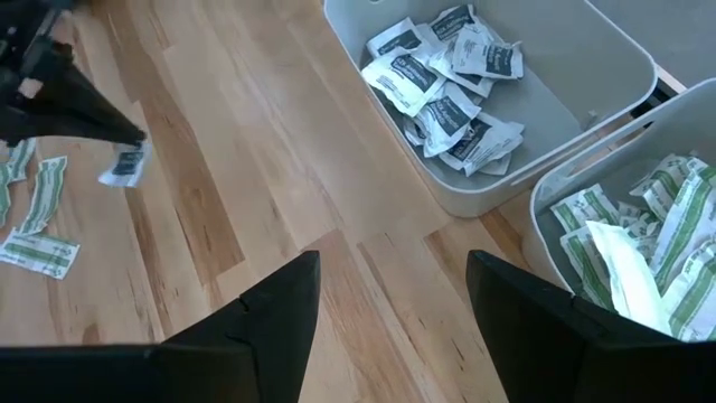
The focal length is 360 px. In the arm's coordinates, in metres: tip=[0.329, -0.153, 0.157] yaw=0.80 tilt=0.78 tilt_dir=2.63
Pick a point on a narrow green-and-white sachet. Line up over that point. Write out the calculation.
Narrow green-and-white sachet: at (689, 297)
Going straight down, the gripper lands at: (437, 312)
Offset right in the image ~ 0.133 m
Offset up in the image ~ 0.001 m
Image right, in the arm's axes = (cos(yaw), sin(yaw)) = (cos(0.80), sin(0.80)) = (0.697, 0.717)
Image up, in the arm's axes = (-sin(yaw), cos(yaw)) = (-0.717, 0.697)
Move = offset right * image right + offset up * image up = 0.133 * (0.697, 0.717) + 0.001 * (-0.717, 0.697) = (0.092, 0.096) m
New position = tip + move = (0.329, -0.153) + (0.092, 0.096) = (0.421, -0.057) m
Length of the move = sqrt(0.092**2 + 0.096**2) = 0.133 m
Lined up before the move (within 0.02 m)? 0.133 >= 0.02, so no
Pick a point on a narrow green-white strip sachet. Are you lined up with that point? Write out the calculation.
Narrow green-white strip sachet: at (50, 174)
Going straight down, the gripper lands at: (437, 312)
Offset right in the image ~ -0.393 m
Offset up in the image ~ 0.146 m
Image right, in the arm's axes = (cos(yaw), sin(yaw)) = (cos(0.80), sin(0.80)) = (0.697, 0.717)
Image up, in the arm's axes = (-sin(yaw), cos(yaw)) = (-0.717, 0.697)
Move = offset right * image right + offset up * image up = -0.393 * (0.697, 0.717) + 0.146 * (-0.717, 0.697) = (-0.379, -0.180) m
New position = tip + move = (0.329, -0.153) + (-0.379, -0.180) = (-0.050, -0.333) m
Length of the move = sqrt((-0.379)**2 + (-0.180)**2) = 0.420 m
Lined up (within 0.02 m)? 0.420 >= 0.02, so no
